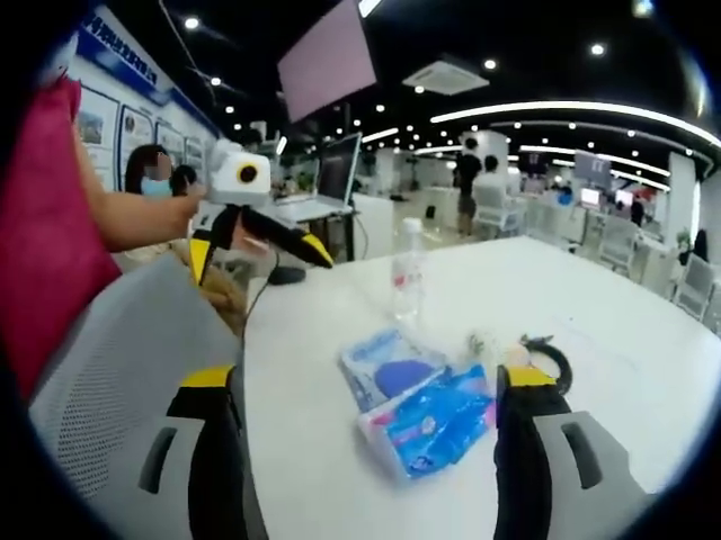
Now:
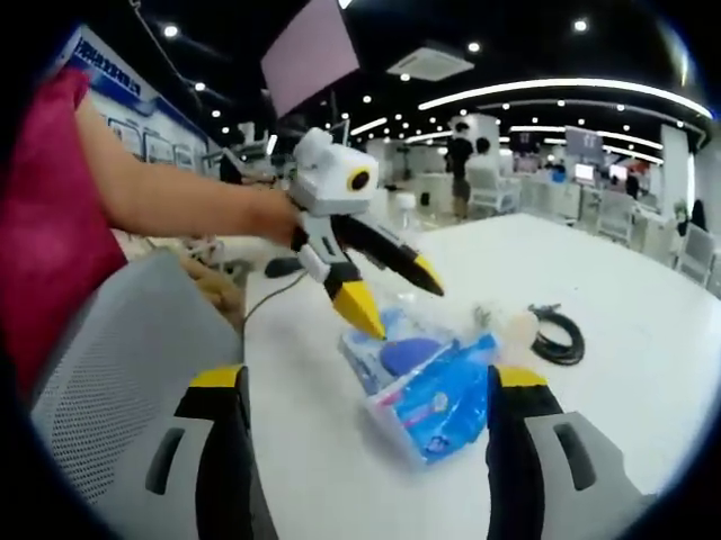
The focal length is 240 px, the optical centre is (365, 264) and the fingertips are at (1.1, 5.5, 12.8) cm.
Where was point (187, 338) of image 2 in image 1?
[189, 342]
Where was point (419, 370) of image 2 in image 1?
[411, 393]
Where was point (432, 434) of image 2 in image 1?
[418, 454]
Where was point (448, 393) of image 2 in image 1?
[437, 417]
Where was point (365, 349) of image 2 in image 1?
[362, 368]
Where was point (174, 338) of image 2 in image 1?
[176, 342]
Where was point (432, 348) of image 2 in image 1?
[425, 371]
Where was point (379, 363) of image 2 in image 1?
[373, 383]
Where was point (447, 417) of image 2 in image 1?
[433, 439]
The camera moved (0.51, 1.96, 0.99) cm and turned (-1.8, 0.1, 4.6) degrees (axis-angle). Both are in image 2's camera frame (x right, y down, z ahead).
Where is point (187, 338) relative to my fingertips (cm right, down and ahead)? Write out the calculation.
Match in image 1: (189, 342)
Lens distortion: too large to triangulate
Depth by eye ≈ 22.6 cm
Right of the camera ≈ -22.0 cm
Down from the camera ≈ 9.1 cm
From the fingertips = (right, down, depth) - fingertips = (-22.0, 9.1, 22.6) - (1.1, 5.5, 12.8) = (-23.1, 3.6, 9.8) cm
Would the fingertips close on that exact spot? no
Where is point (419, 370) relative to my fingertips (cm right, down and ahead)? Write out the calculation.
Match in image 1: (411, 393)
Lens distortion: too large to triangulate
Depth by eye ≈ 23.8 cm
Right of the camera ≈ 5.9 cm
Down from the camera ≈ 11.5 cm
From the fingertips = (right, down, depth) - fingertips = (5.9, 11.5, 23.8) - (1.1, 5.5, 12.8) = (4.8, 6.0, 11.0) cm
Would the fingertips close on that exact spot? no
